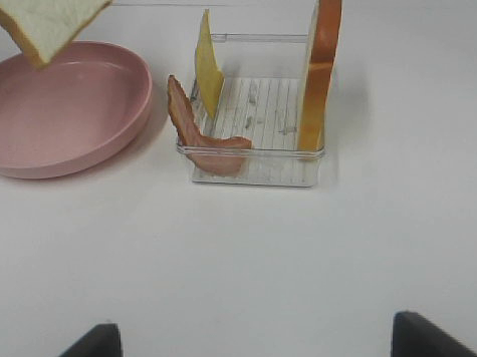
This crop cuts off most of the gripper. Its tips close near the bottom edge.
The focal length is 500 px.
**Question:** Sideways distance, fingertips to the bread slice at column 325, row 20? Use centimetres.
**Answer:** Just about 7.0 centimetres to the right.

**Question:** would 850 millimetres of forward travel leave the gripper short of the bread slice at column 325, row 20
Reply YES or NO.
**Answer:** NO.

